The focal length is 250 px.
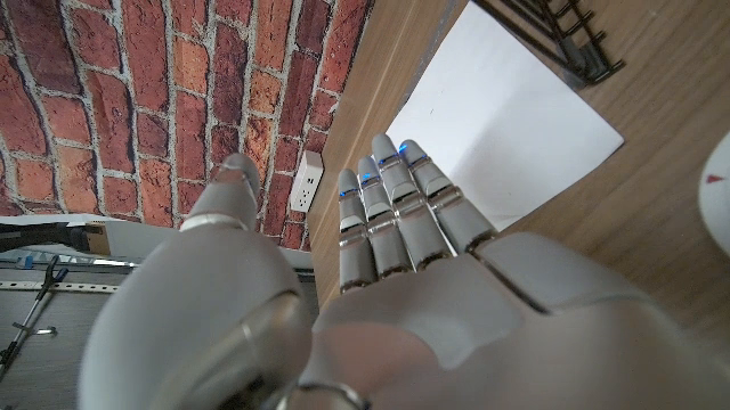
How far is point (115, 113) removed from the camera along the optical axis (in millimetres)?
517

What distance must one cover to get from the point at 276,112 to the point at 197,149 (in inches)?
7.96

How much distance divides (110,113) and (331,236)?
0.503 metres

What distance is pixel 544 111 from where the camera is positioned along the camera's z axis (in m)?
0.198

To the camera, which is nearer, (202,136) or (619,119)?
(619,119)

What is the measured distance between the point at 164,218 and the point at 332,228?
46.9 cm

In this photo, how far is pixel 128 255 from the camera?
1460 mm

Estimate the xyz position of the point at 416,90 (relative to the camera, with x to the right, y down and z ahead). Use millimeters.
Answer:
(78, -152, 346)

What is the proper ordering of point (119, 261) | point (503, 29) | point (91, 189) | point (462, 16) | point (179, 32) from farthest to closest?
point (119, 261)
point (91, 189)
point (179, 32)
point (462, 16)
point (503, 29)

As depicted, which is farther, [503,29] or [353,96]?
[353,96]

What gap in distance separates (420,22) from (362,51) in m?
0.202

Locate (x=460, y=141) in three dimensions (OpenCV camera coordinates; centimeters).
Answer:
(10.7, -6.8, 26.9)

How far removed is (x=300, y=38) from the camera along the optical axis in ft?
1.724

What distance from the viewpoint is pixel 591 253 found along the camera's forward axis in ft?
0.533

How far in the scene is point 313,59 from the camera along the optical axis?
557mm

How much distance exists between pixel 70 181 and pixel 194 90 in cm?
33.6

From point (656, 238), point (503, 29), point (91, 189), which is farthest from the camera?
point (91, 189)

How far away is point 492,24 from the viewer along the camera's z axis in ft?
0.829

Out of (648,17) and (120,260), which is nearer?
(648,17)

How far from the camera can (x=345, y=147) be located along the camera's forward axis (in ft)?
1.806

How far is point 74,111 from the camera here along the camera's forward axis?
492 mm

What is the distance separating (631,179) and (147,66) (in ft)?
2.305

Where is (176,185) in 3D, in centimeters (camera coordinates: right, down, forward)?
(-45.2, -6.0, 62.7)
